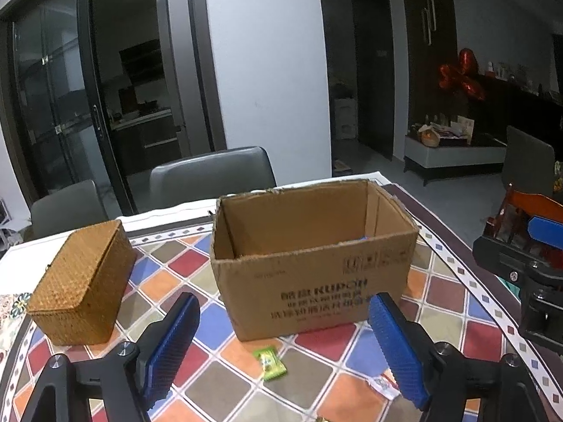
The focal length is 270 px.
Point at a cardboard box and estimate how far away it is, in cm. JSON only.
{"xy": [295, 264], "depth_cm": 26.4}
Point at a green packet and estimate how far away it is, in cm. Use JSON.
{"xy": [274, 369], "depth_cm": 29.2}
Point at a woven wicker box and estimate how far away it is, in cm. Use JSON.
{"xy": [73, 305], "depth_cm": 28.2}
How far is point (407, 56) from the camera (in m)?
1.898
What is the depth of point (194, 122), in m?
1.415
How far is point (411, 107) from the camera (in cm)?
213.7
